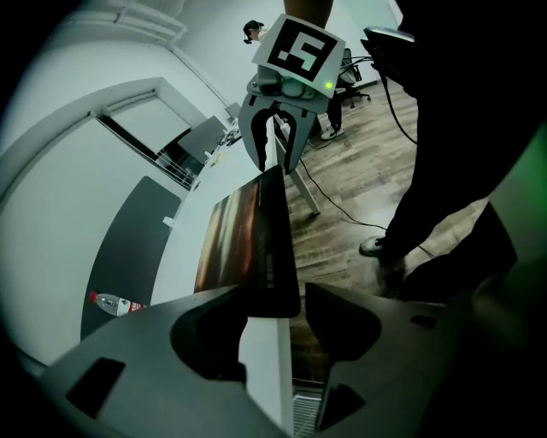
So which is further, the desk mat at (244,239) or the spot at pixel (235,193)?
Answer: That would be the spot at pixel (235,193).
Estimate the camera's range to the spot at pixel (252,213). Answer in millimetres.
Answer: Depth: 204 millimetres.
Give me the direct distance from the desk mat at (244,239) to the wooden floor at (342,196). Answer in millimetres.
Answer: The distance is about 1057 millimetres.
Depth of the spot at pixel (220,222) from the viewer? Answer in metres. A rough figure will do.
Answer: Looks like 0.25 metres.
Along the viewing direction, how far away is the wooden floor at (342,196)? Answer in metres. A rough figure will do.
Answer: Maybe 1.01 metres.
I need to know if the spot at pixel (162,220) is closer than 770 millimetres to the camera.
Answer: yes
